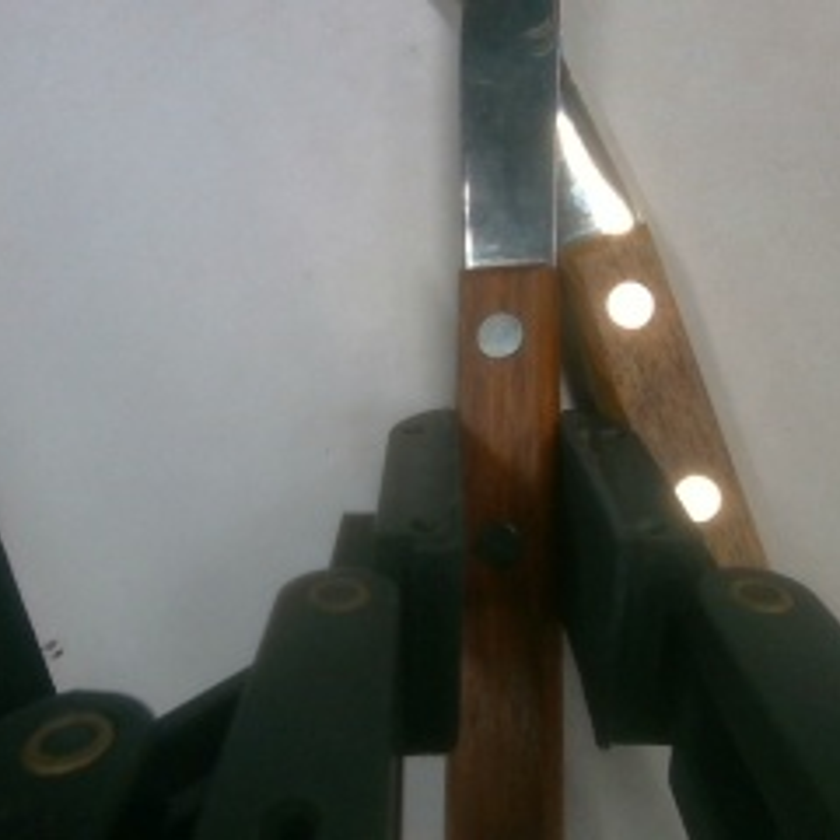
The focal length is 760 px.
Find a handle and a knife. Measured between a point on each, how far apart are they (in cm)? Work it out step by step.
Handle: pixel (645, 379), depth ≈ 9.9 cm
Knife: pixel (505, 775), depth ≈ 8.1 cm
Difference in the image plane ≈ 4.7 cm
Depth difference = 9.9 - 8.1 = 1.8 cm
Distance = sqrt(difference in the image plane^2 + depth difference^2) = sqrt(4.7^2 + 1.8^2) = 5.0 cm
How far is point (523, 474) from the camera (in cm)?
8.3
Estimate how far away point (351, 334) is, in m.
0.12
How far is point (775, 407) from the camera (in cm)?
11.0
